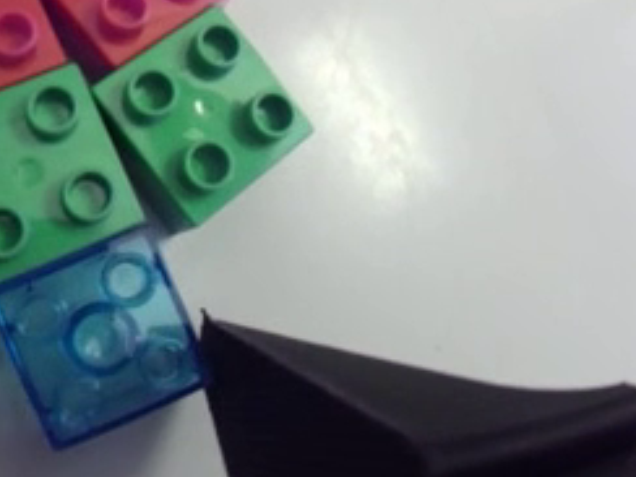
What's the range from the camera to pixel x=16, y=71? Answer: 90 mm
Please estimate how far pixel x=321, y=53 lies from pixel x=577, y=379. Answer: 126 mm
Which has the larger depth value, pixel x=100, y=113 or pixel x=579, y=314? Answer: pixel x=579, y=314
